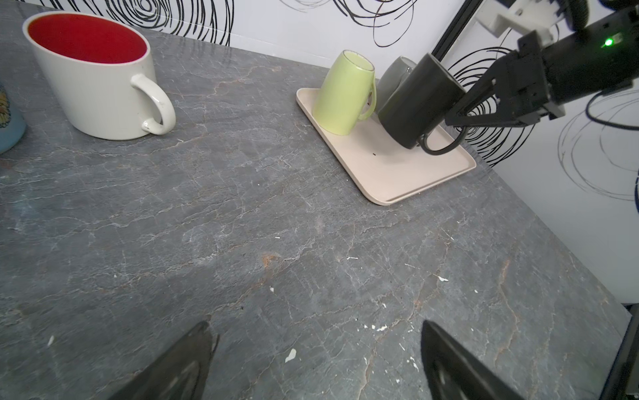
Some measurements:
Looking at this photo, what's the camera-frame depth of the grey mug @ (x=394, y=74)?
46cm
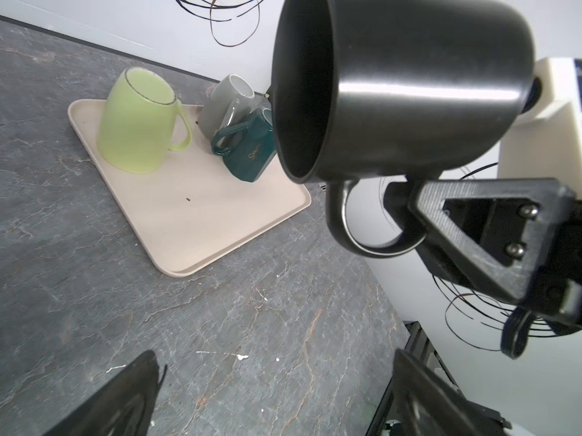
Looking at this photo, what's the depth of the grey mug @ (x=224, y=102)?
41cm
